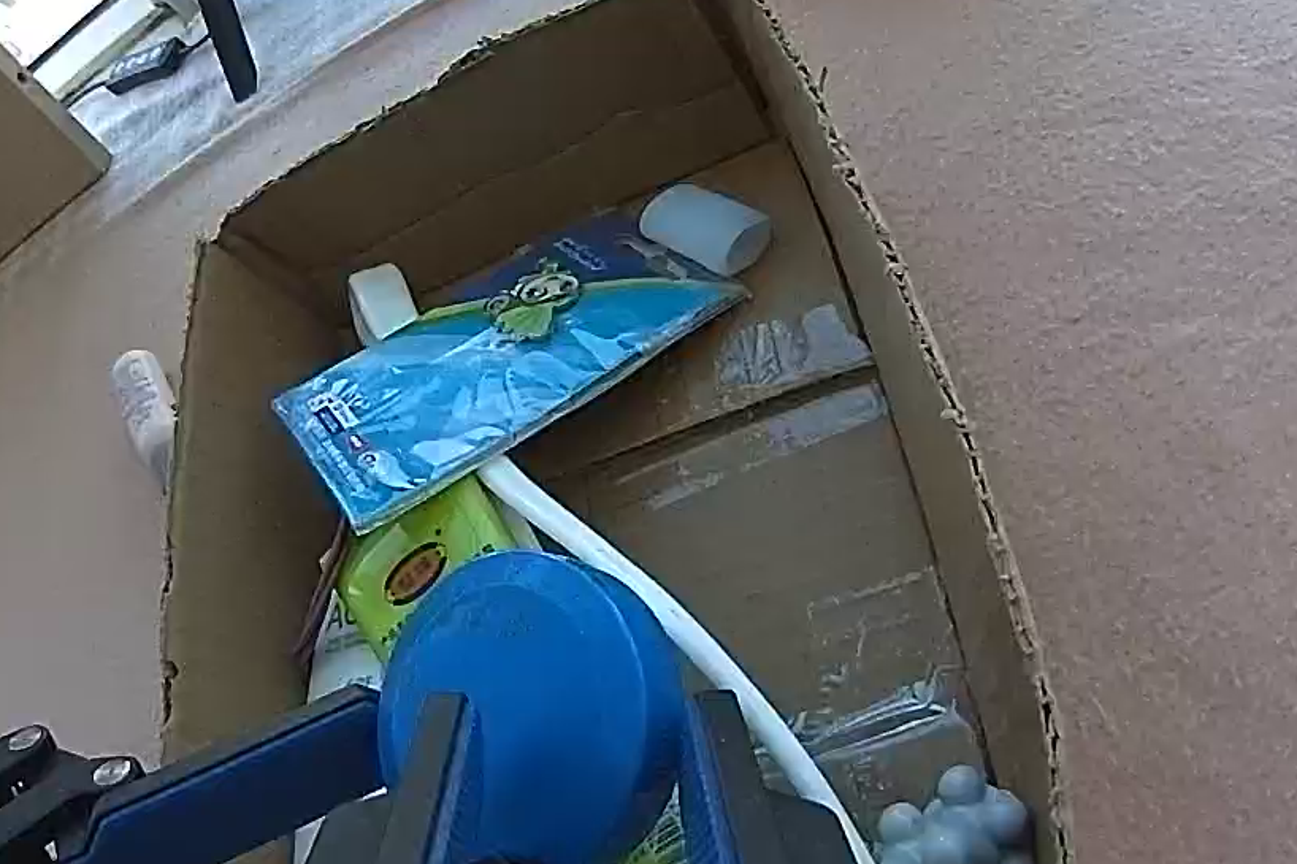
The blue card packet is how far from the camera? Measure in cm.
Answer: 23.6
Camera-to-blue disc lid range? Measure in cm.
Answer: 12.3
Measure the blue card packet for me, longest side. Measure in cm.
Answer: 10.5
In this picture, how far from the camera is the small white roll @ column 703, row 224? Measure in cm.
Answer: 23.6
